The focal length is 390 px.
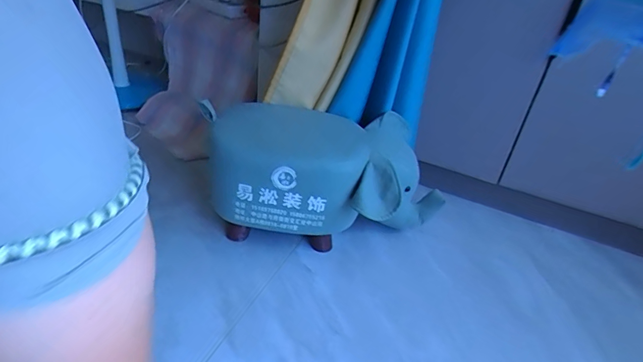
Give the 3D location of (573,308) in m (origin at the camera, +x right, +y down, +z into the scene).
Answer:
(0.489, 0.246, 0.766)

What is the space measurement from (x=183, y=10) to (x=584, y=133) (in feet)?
3.440

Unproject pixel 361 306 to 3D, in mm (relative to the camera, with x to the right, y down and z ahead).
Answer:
(72, 227, 718)

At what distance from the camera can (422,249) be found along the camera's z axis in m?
0.865

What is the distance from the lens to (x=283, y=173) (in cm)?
67.6

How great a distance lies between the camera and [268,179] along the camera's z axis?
68.6 centimetres

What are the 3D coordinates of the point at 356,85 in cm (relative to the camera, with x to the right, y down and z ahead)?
(7.2, -19.7, 81.3)

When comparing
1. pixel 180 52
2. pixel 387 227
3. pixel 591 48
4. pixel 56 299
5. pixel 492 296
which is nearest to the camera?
pixel 56 299

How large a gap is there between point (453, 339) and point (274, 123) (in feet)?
1.696

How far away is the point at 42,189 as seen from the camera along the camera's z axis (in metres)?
0.178

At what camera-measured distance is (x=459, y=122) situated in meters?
1.233

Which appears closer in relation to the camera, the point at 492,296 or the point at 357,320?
the point at 357,320

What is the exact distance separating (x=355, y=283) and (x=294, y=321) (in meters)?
0.150

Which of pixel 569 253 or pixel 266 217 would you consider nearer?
pixel 266 217

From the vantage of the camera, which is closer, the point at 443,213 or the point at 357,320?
the point at 357,320

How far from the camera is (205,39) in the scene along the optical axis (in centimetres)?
109.1

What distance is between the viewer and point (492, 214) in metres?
1.002

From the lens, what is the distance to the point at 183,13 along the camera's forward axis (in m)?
1.136

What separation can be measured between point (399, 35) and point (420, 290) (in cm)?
48.9

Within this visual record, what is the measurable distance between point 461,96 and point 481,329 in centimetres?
66.0

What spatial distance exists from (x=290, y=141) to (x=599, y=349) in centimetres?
65.7

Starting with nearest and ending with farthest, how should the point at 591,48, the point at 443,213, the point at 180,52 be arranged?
the point at 591,48
the point at 443,213
the point at 180,52

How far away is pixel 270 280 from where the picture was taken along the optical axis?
740 mm
